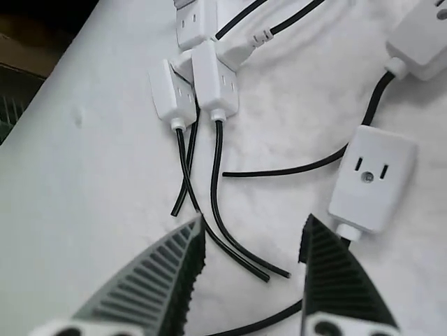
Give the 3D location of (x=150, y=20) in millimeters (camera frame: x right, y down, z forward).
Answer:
(-73, -145, 312)

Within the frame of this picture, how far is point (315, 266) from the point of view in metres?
0.097

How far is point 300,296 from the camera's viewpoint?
179 millimetres

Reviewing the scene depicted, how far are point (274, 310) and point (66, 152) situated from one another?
28.1 cm

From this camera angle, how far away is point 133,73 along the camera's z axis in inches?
12.23

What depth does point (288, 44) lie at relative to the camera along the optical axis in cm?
21.7

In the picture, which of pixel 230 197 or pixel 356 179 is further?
pixel 230 197

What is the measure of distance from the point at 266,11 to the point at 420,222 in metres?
0.176

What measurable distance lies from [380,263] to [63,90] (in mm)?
377

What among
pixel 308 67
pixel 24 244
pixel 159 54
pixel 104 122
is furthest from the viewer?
pixel 24 244

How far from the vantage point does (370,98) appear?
0.180m

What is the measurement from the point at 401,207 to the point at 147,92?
0.227 m

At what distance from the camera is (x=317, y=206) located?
18.4cm

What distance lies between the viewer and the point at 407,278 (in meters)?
0.153

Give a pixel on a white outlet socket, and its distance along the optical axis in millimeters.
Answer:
[371,179], 153 millimeters

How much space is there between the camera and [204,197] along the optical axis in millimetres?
231

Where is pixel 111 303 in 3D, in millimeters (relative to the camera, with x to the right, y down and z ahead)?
(-30, 36, 84)

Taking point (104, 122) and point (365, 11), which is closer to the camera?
point (365, 11)
